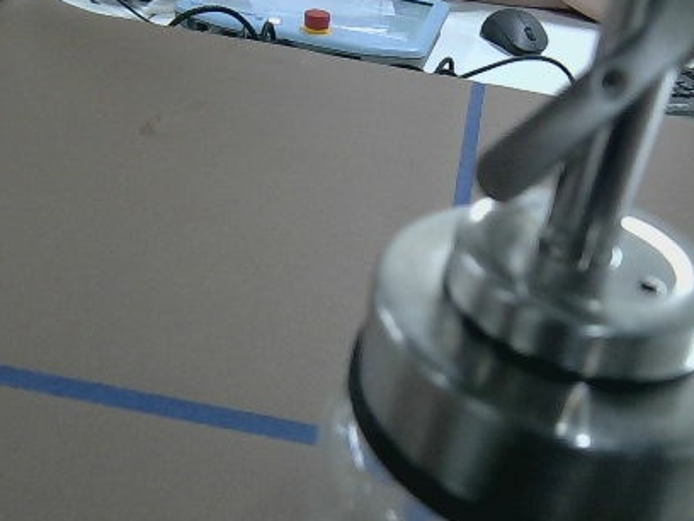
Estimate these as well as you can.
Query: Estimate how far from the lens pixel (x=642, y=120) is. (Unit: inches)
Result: 3in
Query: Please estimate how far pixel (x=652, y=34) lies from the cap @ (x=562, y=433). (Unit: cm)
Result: 4cm
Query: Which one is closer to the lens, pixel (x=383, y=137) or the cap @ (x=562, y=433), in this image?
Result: The cap @ (x=562, y=433)
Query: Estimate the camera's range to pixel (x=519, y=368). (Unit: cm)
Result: 8cm
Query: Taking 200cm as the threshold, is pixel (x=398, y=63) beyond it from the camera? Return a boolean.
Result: False
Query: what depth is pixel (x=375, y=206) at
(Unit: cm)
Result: 44cm
